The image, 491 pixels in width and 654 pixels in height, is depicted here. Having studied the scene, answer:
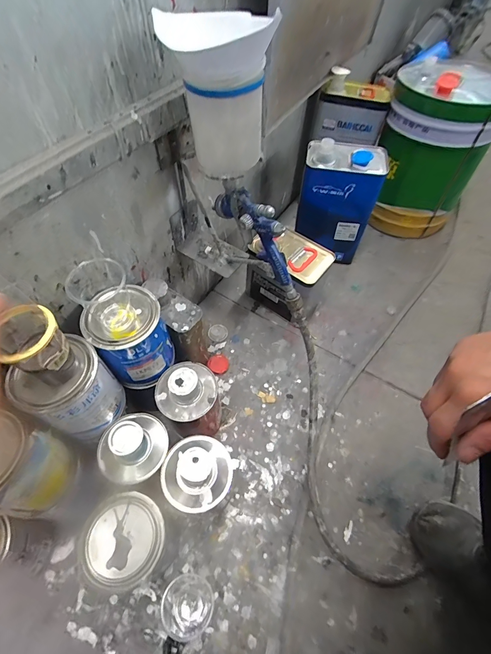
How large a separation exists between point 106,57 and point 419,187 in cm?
87.4

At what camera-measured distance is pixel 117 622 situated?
48.1 cm

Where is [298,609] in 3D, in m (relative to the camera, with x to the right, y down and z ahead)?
(0.081, 0.431, 0.497)

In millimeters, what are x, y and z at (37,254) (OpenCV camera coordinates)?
(-250, -87, 392)

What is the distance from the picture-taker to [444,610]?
0.504 metres

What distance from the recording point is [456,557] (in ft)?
1.607

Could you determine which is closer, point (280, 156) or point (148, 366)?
point (148, 366)

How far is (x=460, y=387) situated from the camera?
26.3 cm

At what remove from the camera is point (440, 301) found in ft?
2.785

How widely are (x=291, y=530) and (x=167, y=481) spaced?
0.242 metres

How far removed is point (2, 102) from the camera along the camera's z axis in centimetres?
29.6

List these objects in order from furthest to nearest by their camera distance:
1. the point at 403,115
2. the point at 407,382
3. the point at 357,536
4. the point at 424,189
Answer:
the point at 424,189 → the point at 403,115 → the point at 407,382 → the point at 357,536

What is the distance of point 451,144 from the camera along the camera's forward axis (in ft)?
2.585

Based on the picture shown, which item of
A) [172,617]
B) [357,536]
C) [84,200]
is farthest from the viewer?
[357,536]

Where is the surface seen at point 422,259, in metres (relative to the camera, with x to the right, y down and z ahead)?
(0.499, -0.191, 0.916)

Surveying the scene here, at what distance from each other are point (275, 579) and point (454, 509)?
31.2 cm

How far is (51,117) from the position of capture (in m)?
0.335

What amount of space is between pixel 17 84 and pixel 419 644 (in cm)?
85.8

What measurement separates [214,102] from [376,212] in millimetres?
748

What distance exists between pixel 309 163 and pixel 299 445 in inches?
22.93

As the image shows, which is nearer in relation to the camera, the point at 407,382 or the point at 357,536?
the point at 357,536

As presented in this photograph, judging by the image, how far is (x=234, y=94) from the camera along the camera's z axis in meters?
0.349

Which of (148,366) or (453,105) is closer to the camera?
(148,366)
